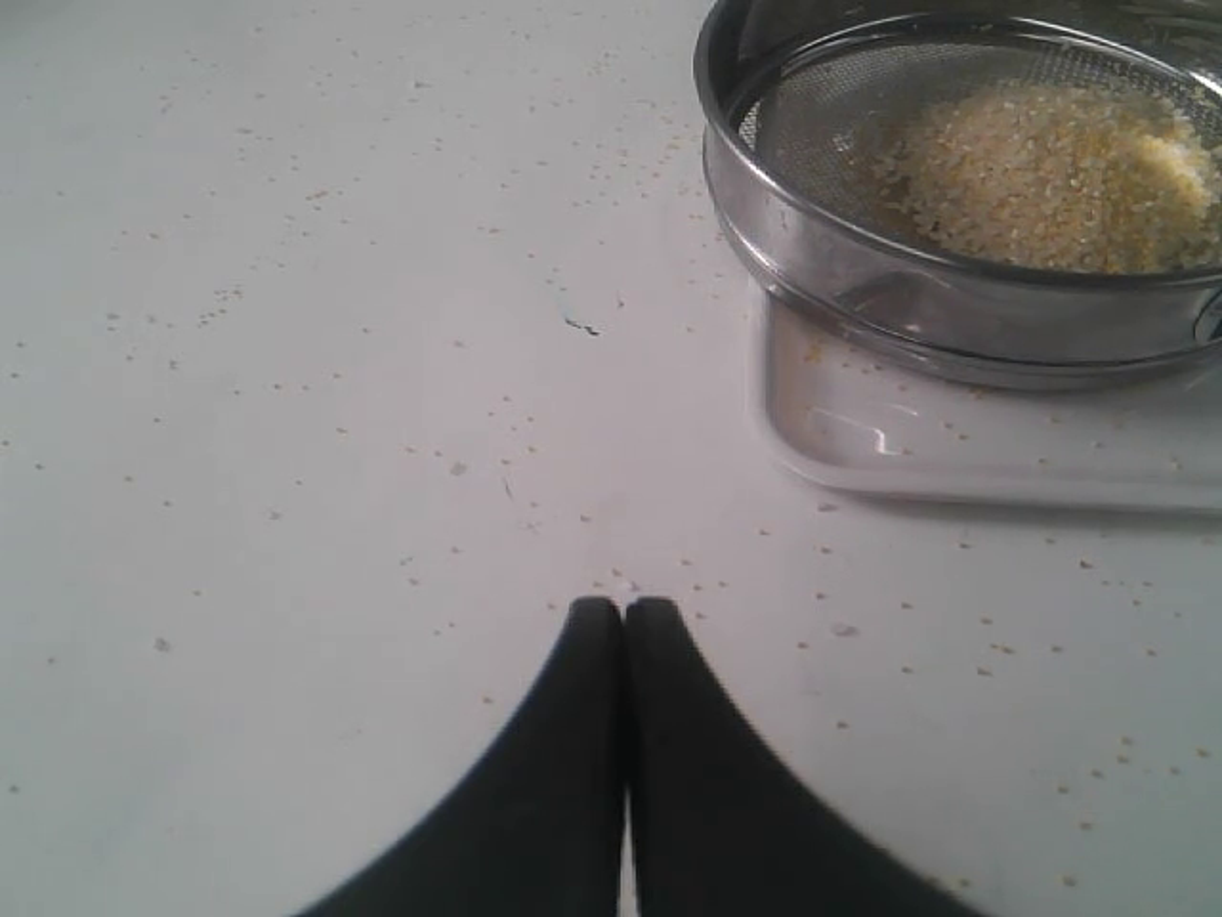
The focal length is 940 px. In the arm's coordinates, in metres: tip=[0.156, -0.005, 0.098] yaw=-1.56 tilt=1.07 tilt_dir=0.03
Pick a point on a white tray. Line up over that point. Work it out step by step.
White tray: at (917, 449)
Where the gripper would land: (640, 902)
Error right in the image: about 0.083 m
Error up in the image: about 0.118 m
Image right, in the arm's axes = (cos(yaw), sin(yaw)) = (cos(-1.56), sin(-1.56)) = (0.011, -1.000)
Image up, in the arm's axes = (-sin(yaw), cos(yaw)) = (1.000, 0.011)
Move = error right * image right + error up * image up = 0.083 * (0.011, -1.000) + 0.118 * (1.000, 0.011) = (0.119, -0.082) m
Goal = tip + move = (0.156, -0.005) + (0.119, -0.082) = (0.275, -0.087) m
Distance to move = sqrt(0.119^2 + (-0.082)^2) = 0.145 m
Lined up before the move (within 0.02 m)? 0.145 >= 0.02, so no
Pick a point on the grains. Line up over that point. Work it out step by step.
Grains: at (1041, 182)
Where the gripper would land: (640, 902)
Error right in the image: about 0.133 m
Error up in the image: about 0.200 m
Image right, in the arm's axes = (cos(yaw), sin(yaw)) = (cos(-1.56), sin(-1.56)) = (0.011, -1.000)
Image up, in the arm's axes = (-sin(yaw), cos(yaw)) = (1.000, 0.011)
Move = error right * image right + error up * image up = 0.133 * (0.011, -1.000) + 0.200 * (1.000, 0.011) = (0.201, -0.131) m
Goal = tip + move = (0.156, -0.005) + (0.201, -0.131) = (0.357, -0.136) m
Distance to move = sqrt(0.201^2 + (-0.131)^2) = 0.240 m
Lined up before the move (within 0.02 m)? 0.240 >= 0.02, so no
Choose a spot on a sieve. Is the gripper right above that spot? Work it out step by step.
Sieve: at (898, 287)
Where the gripper would land: (640, 902)
Error right in the image: about 0.075 m
Error up in the image: about 0.139 m
Image right, in the arm's axes = (cos(yaw), sin(yaw)) = (cos(-1.56), sin(-1.56)) = (0.011, -1.000)
Image up, in the arm's axes = (-sin(yaw), cos(yaw)) = (1.000, 0.011)
Move = error right * image right + error up * image up = 0.075 * (0.011, -1.000) + 0.139 * (1.000, 0.011) = (0.140, -0.073) m
Goal = tip + move = (0.156, -0.005) + (0.140, -0.073) = (0.296, -0.078) m
Distance to move = sqrt(0.140^2 + (-0.073)^2) = 0.158 m
Lined up (within 0.02 m)? 0.158 >= 0.02, so no
